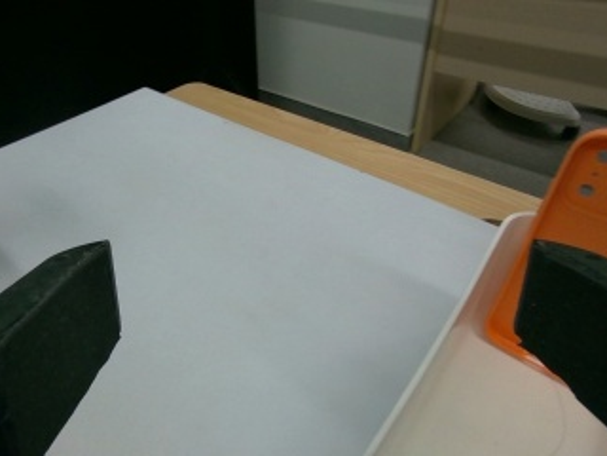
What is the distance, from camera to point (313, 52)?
62.15 inches

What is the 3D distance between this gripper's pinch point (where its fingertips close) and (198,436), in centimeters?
19.2

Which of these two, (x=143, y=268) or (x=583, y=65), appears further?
(x=583, y=65)

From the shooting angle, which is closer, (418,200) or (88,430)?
(88,430)

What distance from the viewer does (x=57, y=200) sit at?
1.390 ft

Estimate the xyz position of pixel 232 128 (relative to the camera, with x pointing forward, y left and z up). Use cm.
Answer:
(53.9, 9.5, 13.2)

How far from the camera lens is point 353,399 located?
26.6 centimetres

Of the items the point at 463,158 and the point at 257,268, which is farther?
the point at 463,158

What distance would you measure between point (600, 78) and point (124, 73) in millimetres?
1307

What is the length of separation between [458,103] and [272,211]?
158.5 centimetres

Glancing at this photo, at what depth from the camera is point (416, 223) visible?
39.4 centimetres

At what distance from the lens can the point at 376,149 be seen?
1.739 ft

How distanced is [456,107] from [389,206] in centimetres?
153.6

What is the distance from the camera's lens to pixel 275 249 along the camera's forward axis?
1.209 ft

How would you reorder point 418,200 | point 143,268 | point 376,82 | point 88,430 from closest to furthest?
point 88,430, point 143,268, point 418,200, point 376,82

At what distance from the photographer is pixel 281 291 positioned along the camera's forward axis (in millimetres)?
332

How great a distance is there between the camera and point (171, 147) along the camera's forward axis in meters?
0.50

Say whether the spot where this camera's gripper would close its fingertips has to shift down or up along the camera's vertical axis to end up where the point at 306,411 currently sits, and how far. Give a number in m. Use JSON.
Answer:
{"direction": "down", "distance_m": 0.107}

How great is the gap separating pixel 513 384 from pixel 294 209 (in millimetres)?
232

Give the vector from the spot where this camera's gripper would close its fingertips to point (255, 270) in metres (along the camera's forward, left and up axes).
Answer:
(0.238, 0.043, -0.028)

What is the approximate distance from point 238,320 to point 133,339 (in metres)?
0.08

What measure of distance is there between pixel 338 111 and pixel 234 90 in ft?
1.40

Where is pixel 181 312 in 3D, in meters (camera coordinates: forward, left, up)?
(0.317, 0.096, -0.066)

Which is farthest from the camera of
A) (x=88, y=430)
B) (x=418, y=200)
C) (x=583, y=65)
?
(x=583, y=65)

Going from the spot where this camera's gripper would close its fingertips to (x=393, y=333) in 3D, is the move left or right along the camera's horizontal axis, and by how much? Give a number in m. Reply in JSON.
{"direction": "right", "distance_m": 0.063}

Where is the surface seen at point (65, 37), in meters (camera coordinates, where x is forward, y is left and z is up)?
(0.965, 0.583, 0.467)

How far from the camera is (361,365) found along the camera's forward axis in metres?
0.28
